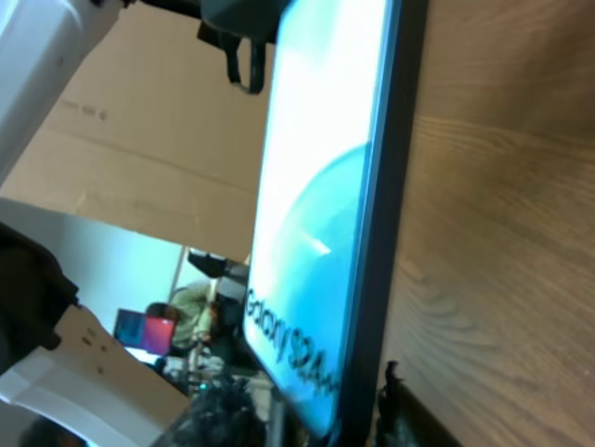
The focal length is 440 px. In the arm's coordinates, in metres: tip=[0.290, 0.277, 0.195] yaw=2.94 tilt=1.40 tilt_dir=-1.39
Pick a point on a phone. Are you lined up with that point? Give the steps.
Phone: at (349, 49)
Spot straight below the gripper: (315, 403)
Error right in the picture ≈ 0.054 m
Error up in the picture ≈ 0.048 m
Picture right, in the arm's axes = (cos(yaw), sin(yaw)) = (cos(2.94), sin(2.94)) = (-0.980, 0.200)
Picture up, in the arm's axes = (-sin(yaw), cos(yaw)) = (-0.200, -0.980)
Move = error right · picture right + error up · picture up = 0.054 · (-0.980, 0.200) + 0.048 · (-0.200, -0.980) = (-0.063, -0.036) m
New position = tip + move = (0.290, 0.277) + (-0.063, -0.036) = (0.227, 0.241) m
Distance to move = √((-0.063)² + (-0.036)²) = 0.073 m
Lined up (within 0.02 m)? 0.073 ≥ 0.02, so no
